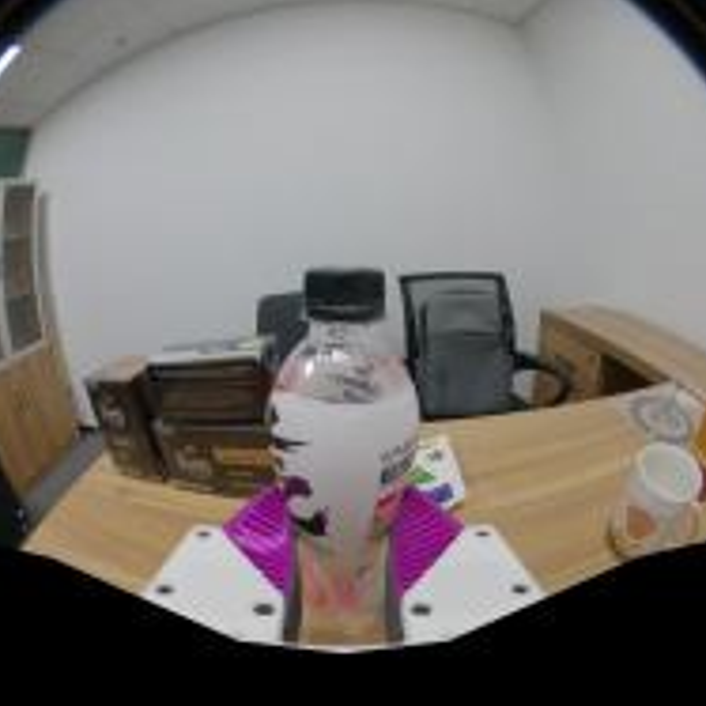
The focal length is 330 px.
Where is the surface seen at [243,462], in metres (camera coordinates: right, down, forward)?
(-0.112, 0.113, 0.315)

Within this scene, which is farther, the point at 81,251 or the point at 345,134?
the point at 81,251

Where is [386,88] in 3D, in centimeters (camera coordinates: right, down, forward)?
(17.5, -127.8, 120.3)

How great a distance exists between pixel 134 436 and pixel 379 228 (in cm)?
133.6

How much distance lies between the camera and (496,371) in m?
0.997

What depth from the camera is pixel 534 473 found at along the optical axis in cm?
33.2

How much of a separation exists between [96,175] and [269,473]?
205.7cm

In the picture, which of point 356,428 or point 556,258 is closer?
point 356,428

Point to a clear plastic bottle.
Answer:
[341,443]

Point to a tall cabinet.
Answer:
(5, 322)

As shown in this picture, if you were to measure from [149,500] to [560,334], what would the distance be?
49.74 inches

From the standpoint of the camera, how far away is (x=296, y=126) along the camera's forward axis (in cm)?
126.2

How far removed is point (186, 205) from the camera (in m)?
1.356

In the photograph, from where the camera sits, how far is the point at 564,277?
1.475m

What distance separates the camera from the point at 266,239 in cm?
142.4

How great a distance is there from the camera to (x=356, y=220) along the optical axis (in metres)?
1.409

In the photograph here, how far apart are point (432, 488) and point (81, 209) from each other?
7.261 ft

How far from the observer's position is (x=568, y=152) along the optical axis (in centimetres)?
120.9

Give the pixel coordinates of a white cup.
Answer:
(658, 492)

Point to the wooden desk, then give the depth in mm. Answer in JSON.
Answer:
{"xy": [545, 462], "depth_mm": 347}

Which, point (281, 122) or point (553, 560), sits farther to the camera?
point (281, 122)
